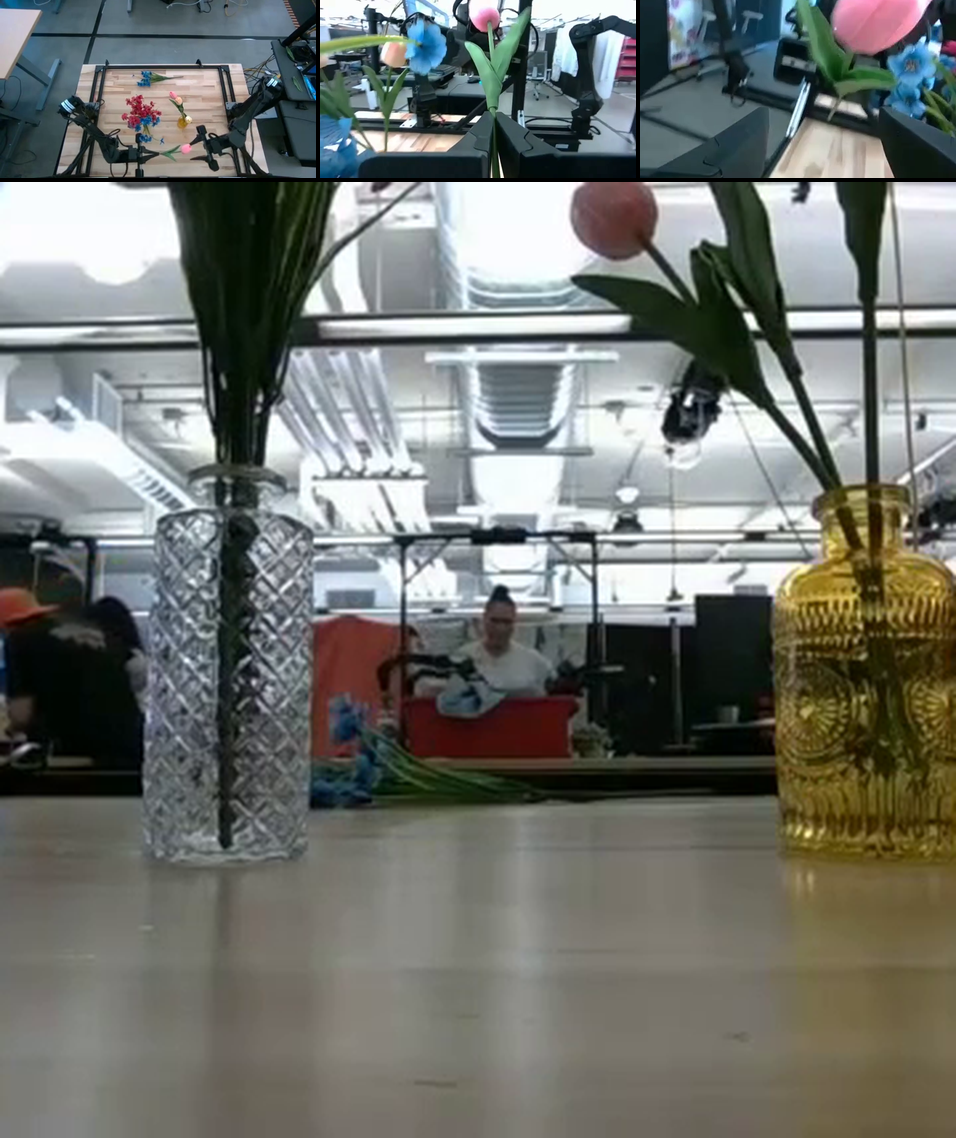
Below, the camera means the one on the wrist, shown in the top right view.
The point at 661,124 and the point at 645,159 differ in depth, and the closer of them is the point at 645,159.
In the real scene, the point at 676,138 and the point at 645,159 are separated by 0.26 meters, point to point.
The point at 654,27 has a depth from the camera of 2.18 meters.
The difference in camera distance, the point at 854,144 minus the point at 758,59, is -2.89 meters.
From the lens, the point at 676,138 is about 1.80 meters away.
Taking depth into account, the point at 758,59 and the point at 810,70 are 3.28 meters apart.
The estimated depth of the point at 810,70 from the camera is 0.31 meters.
